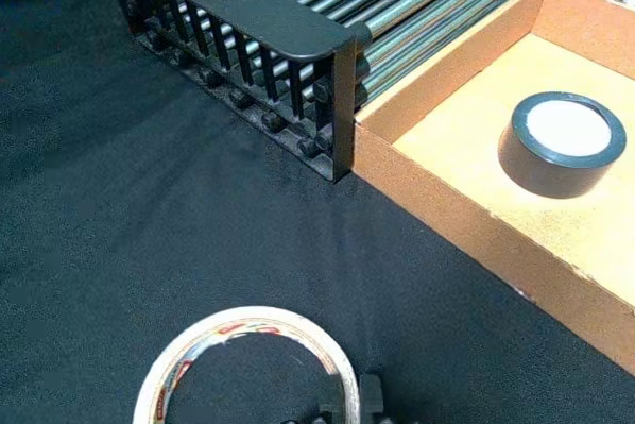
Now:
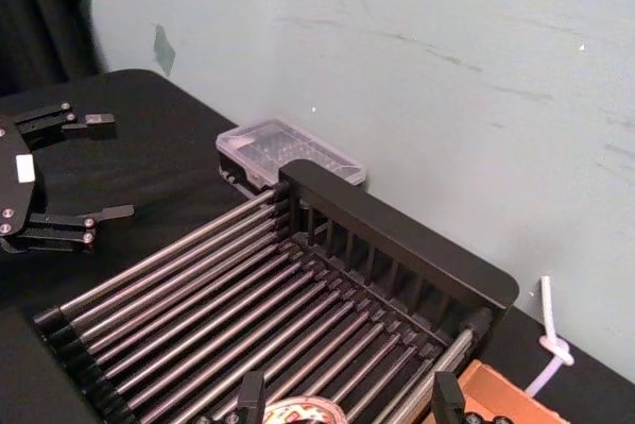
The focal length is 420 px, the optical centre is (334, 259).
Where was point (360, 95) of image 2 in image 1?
out of view
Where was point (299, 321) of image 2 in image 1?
out of view
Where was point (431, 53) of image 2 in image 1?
out of view
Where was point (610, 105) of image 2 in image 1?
out of view
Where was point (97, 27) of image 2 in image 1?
out of view
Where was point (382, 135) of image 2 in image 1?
out of view
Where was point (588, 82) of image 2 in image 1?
out of view
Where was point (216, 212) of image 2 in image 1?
out of view
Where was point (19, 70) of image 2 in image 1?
out of view
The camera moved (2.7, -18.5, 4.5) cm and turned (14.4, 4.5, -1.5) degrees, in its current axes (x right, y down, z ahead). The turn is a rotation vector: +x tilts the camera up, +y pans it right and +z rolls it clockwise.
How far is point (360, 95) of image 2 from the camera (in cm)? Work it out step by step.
In image 1: out of view, so can't triangulate
Depth ≈ 40.2 cm
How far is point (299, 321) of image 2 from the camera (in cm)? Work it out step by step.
In image 1: out of view, so can't triangulate
Depth ≈ 33.5 cm
